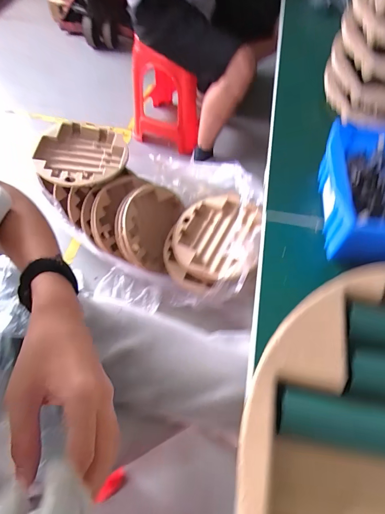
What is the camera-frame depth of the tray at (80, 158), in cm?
106.6
